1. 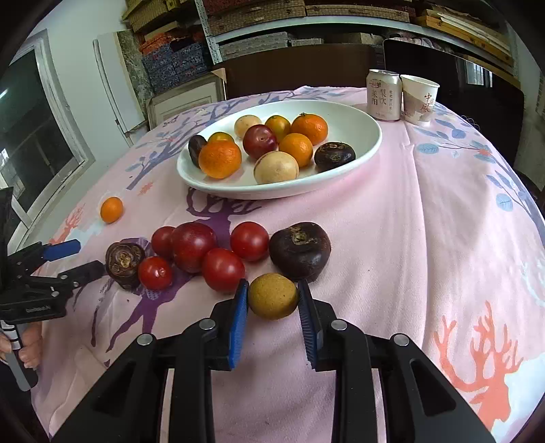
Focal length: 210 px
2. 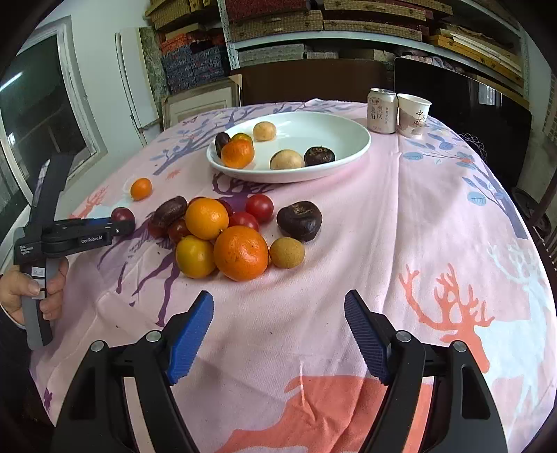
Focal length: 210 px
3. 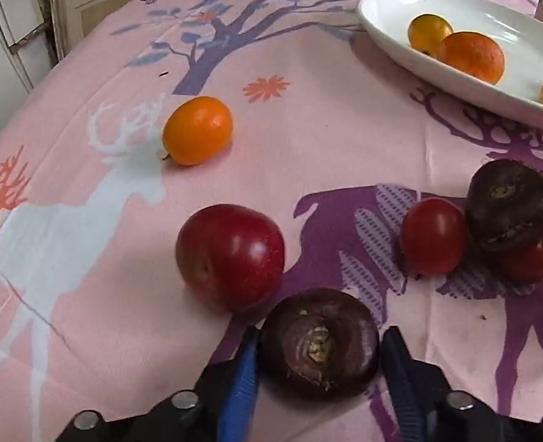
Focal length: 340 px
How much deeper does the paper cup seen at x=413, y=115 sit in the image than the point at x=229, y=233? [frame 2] Looks like 13.7 cm.
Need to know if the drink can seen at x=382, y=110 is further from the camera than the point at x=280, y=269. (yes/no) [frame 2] Yes.
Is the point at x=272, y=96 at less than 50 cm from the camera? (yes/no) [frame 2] No.
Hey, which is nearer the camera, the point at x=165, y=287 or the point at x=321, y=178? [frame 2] The closer one is the point at x=165, y=287.
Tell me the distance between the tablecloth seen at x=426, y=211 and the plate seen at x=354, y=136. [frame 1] Best guess: 13.7 cm.
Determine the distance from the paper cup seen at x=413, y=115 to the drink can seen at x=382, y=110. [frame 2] About 6.4 cm apart.
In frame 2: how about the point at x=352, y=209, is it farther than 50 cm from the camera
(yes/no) No.
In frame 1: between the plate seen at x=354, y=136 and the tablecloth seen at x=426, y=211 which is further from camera It's the plate.
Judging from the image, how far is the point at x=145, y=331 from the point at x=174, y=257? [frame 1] Close to 6.8 cm.
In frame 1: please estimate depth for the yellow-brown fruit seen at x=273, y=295 Close to 11.1 cm.
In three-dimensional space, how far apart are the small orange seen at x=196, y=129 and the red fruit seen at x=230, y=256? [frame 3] Just about 8.8 cm.
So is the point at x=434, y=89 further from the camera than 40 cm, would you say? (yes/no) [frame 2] Yes.
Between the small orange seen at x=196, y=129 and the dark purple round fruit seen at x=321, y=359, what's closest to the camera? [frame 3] The dark purple round fruit is closer.
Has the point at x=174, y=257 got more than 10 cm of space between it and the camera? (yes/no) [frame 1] Yes.
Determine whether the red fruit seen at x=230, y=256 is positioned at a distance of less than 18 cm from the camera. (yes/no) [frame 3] Yes.
